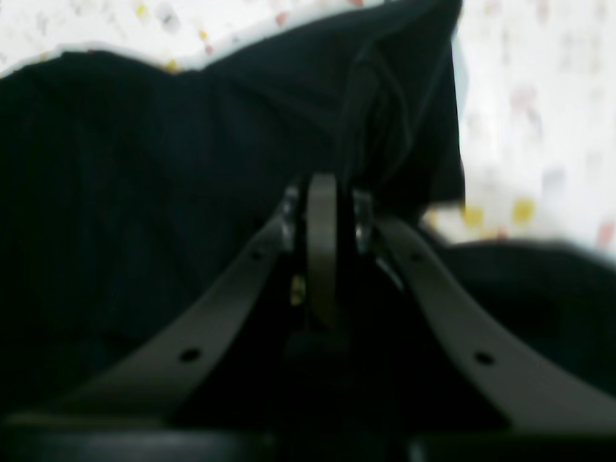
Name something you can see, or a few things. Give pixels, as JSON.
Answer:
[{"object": "t-shirt", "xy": [117, 192]}]

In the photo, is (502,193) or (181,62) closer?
(502,193)

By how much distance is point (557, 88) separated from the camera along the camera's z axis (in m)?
0.167

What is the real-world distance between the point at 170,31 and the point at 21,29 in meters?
0.132

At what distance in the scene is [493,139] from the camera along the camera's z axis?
0.580 ft

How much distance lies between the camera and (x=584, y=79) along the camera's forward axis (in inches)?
6.43

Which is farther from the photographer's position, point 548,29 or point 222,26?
point 222,26

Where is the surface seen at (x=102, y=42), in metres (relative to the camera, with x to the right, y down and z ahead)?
(-0.142, -0.131, 0.255)

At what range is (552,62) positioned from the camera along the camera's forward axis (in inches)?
6.61

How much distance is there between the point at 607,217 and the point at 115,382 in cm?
20.7

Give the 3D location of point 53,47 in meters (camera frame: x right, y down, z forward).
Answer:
(-0.184, -0.133, 0.268)

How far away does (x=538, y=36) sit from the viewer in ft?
0.558

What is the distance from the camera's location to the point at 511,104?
0.571 feet

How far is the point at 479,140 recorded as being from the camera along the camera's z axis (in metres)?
0.178

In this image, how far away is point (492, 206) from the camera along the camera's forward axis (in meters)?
0.175

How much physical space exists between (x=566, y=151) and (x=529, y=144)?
0.057 feet

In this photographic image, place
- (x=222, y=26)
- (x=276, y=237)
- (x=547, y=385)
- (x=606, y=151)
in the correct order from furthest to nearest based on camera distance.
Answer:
(x=222, y=26) → (x=606, y=151) → (x=276, y=237) → (x=547, y=385)
